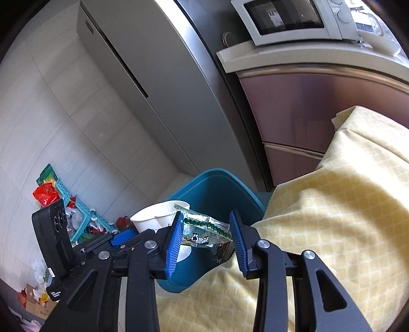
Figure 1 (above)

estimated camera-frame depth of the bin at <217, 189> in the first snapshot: 33.4 cm.
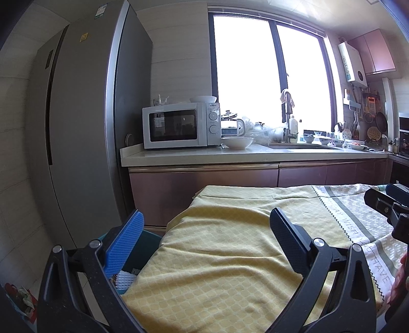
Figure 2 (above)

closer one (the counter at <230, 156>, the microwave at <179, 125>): The counter.
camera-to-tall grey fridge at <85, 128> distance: 55.0 cm.
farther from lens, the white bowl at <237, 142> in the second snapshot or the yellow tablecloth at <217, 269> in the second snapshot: The white bowl.
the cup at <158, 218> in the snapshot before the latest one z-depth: 21.2 cm.
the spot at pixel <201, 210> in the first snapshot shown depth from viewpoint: 36.4 cm.
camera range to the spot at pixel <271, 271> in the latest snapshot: 17.6 cm.
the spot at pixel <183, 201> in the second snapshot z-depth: 72.8 cm.
